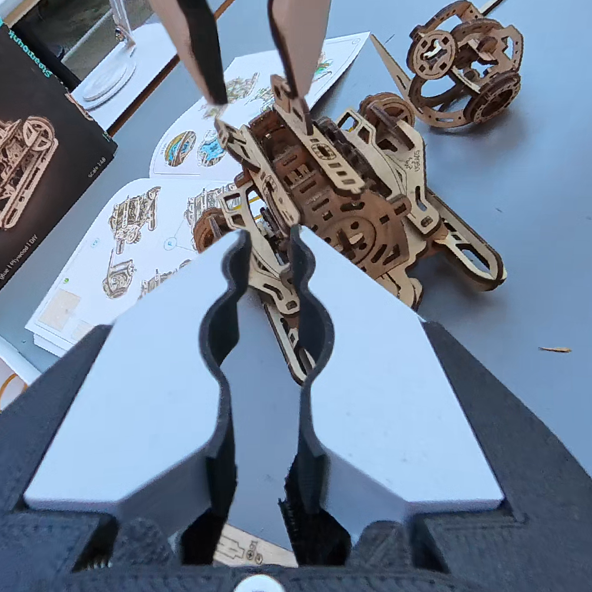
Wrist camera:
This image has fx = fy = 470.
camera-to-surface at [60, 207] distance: 41.1 cm
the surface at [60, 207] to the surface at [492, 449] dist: 42.7 cm
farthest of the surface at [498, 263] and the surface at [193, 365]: the surface at [498, 263]
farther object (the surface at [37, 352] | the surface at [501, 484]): the surface at [37, 352]
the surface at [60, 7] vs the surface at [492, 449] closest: the surface at [492, 449]
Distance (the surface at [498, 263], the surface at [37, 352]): 29.7 cm
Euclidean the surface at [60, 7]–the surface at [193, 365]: 581.5 cm
